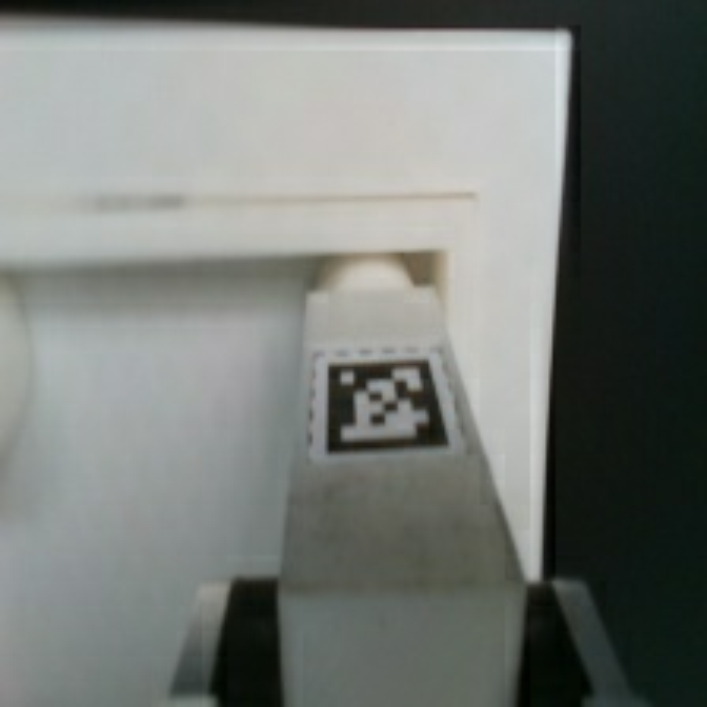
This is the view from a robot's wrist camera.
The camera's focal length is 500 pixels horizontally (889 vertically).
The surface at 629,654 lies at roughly 0.18 m from the camera.
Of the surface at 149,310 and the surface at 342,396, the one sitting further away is the surface at 149,310.
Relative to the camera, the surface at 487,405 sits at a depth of 0.13 m.
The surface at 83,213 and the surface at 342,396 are 0.07 m apart.
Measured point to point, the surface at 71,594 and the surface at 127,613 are 0.02 m apart.
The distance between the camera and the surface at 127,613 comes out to 0.16 m.
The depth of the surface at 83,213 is 0.11 m.
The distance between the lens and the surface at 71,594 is 0.16 m.
